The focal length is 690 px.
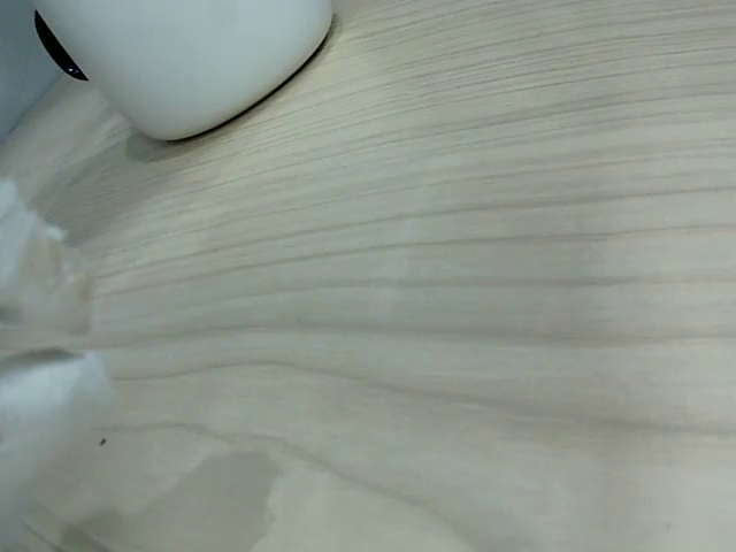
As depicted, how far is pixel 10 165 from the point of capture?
366mm

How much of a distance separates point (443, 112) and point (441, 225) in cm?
3.7

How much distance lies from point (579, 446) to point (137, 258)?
12.9 cm

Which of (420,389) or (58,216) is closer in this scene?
(420,389)

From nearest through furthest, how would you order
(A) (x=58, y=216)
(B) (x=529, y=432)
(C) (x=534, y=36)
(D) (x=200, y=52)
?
(B) (x=529, y=432)
(C) (x=534, y=36)
(D) (x=200, y=52)
(A) (x=58, y=216)

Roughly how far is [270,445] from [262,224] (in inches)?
2.32

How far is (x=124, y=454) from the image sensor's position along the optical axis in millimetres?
115

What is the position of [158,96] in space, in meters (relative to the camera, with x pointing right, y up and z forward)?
(-0.069, 0.056, 0.177)

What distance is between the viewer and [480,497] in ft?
0.258

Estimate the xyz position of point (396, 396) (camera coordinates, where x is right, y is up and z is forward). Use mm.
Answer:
(-1, -15, 96)

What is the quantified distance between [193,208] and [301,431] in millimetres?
88

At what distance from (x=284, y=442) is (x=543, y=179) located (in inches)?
2.35

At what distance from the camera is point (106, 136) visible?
0.265 meters

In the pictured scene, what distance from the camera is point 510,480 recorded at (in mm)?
78

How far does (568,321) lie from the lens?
3.55 inches

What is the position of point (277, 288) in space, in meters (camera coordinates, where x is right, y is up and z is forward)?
(-0.023, 0.001, 0.126)

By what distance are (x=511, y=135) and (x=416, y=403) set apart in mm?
58

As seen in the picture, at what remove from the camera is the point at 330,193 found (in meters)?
0.140

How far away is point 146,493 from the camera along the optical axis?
10.5cm

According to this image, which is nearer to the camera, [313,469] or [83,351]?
[313,469]

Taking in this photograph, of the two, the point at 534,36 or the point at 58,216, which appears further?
the point at 58,216

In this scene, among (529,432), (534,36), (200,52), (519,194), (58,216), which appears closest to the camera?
(529,432)

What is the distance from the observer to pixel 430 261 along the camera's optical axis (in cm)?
11.1
